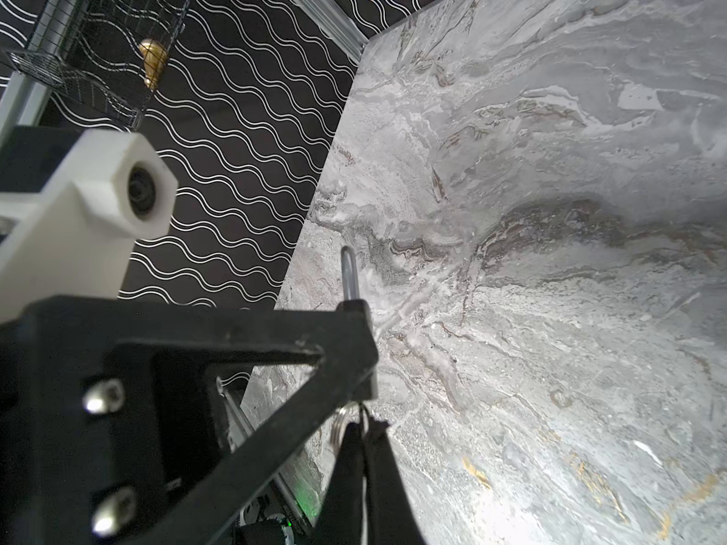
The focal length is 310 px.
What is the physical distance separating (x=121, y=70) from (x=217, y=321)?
548mm

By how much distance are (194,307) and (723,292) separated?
28.4 cm

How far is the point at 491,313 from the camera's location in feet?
0.931

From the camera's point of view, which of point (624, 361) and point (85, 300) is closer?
point (85, 300)

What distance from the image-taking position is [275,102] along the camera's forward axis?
581mm

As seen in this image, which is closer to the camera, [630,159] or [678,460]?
[678,460]

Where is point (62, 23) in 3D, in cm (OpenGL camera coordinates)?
(-37.5, 29.3, -37.6)

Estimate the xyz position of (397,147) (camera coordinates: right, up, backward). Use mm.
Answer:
(49, 173, -446)

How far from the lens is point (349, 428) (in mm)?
89

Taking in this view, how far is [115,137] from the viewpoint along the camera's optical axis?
11.1cm

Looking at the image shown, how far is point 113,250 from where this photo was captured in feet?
0.396

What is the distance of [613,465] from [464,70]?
1.347ft

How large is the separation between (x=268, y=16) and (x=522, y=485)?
2.394 ft

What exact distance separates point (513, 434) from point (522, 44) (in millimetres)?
377

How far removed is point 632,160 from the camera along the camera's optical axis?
236 millimetres

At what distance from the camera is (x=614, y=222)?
0.234m

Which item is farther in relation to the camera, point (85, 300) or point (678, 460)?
point (678, 460)

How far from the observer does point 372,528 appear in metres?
0.063

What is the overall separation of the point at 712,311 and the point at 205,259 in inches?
24.24

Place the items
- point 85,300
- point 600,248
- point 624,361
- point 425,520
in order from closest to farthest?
point 85,300 → point 624,361 → point 600,248 → point 425,520

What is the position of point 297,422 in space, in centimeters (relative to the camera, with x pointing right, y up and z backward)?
(-1.6, -3.4, -7.6)

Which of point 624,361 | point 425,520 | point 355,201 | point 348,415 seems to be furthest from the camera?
point 355,201

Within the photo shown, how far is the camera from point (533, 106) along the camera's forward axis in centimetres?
30.7
